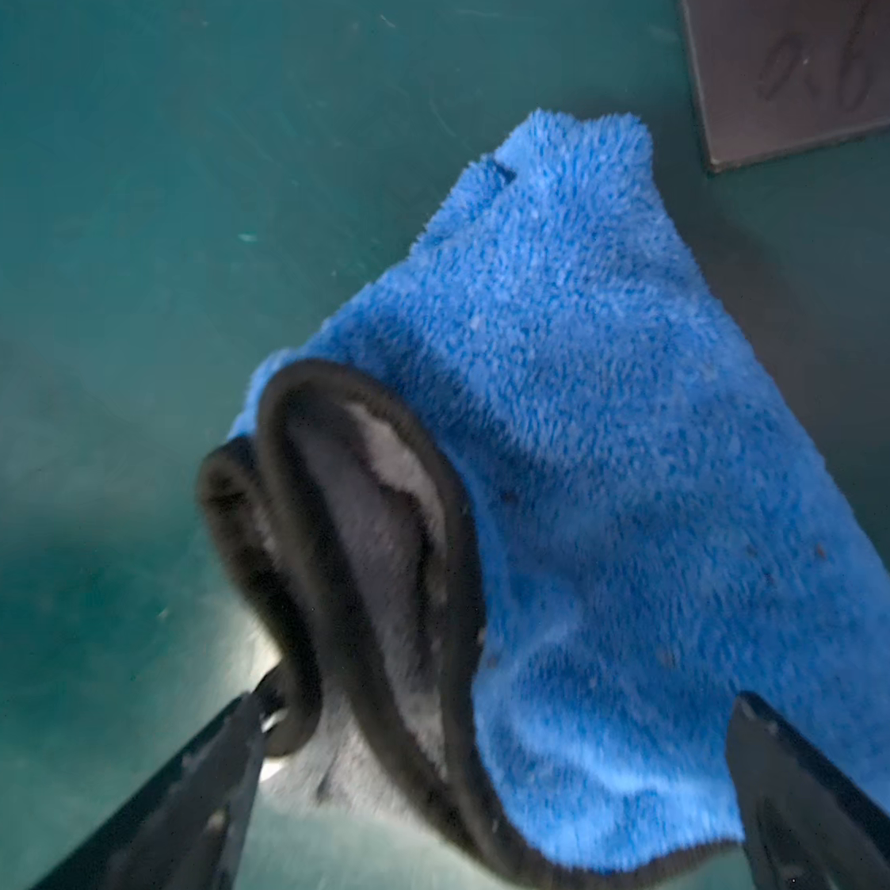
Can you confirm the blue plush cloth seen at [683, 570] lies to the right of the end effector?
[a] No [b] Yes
b
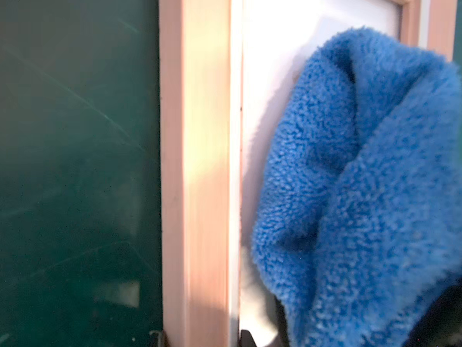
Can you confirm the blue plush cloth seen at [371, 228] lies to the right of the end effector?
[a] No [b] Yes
b
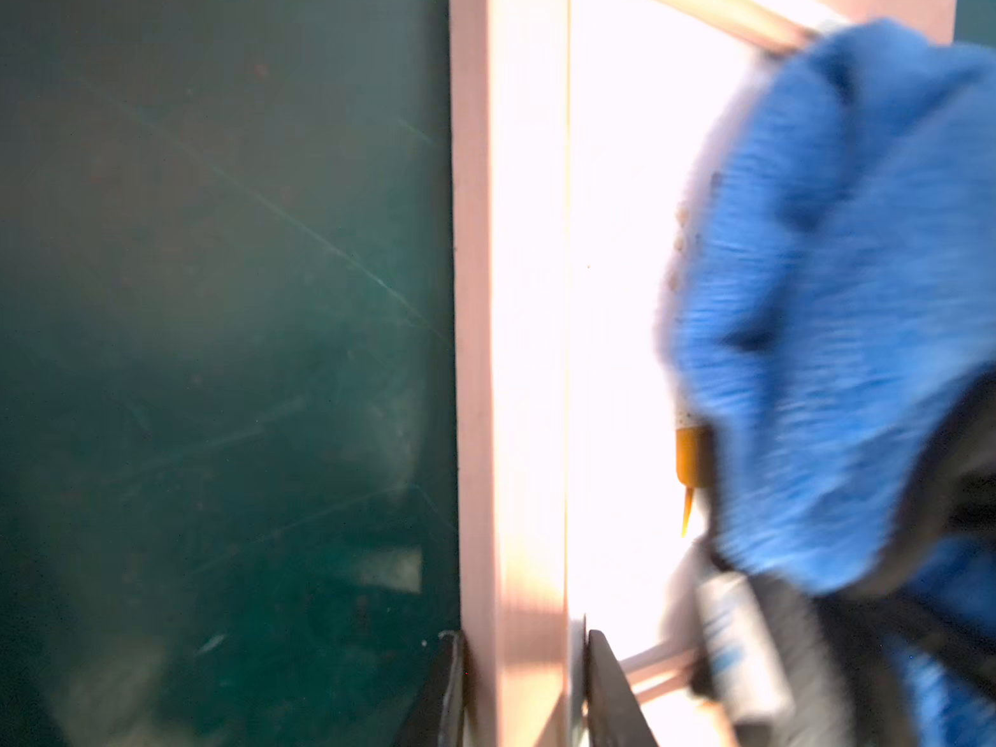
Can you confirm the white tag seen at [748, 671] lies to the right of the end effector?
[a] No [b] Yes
b
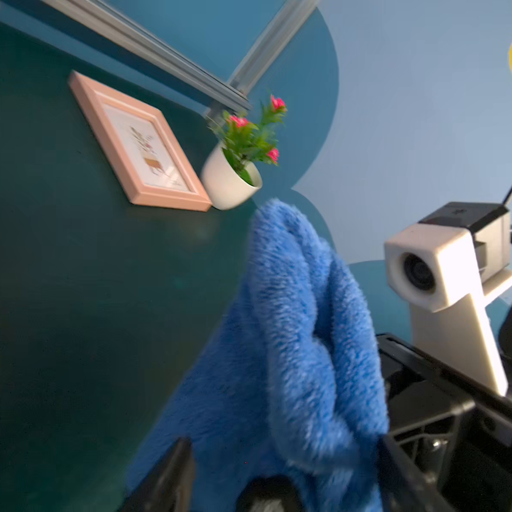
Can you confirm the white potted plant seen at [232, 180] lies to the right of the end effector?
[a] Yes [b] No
b
